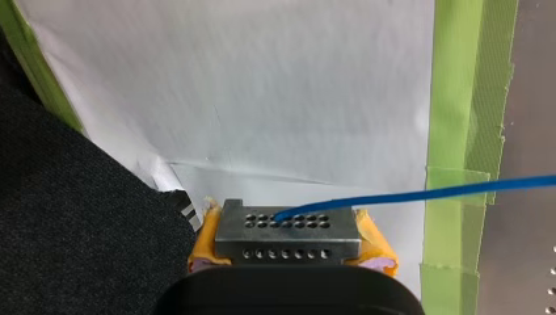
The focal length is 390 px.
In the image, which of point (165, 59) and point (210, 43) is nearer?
point (210, 43)

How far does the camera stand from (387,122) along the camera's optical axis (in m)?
0.272

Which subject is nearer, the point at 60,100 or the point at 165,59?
the point at 165,59

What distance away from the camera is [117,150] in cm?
45.1

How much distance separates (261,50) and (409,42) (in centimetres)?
11.0

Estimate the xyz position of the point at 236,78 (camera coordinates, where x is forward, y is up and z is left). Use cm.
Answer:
(32.4, 7.4, 3.5)

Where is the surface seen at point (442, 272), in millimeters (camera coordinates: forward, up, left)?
(317, -83, -130)

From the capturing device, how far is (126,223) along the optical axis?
435mm

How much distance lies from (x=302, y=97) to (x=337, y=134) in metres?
0.039

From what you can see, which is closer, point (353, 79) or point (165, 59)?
point (353, 79)

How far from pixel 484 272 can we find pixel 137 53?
1.116 ft

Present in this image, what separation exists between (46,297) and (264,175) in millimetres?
225

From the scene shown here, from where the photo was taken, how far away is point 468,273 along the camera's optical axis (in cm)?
30.7

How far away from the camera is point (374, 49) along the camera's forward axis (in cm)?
25.0

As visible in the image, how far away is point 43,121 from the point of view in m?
0.435

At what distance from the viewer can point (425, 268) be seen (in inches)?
12.76

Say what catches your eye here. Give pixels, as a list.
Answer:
- cable (420, 194)

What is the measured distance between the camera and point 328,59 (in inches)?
10.69
